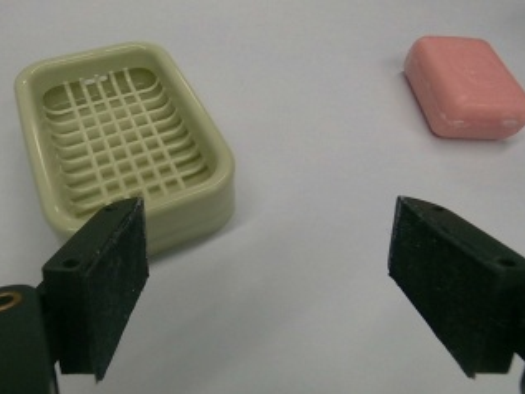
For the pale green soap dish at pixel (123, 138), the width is eight centimetres.
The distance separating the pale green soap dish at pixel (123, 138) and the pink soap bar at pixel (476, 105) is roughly twenty centimetres.
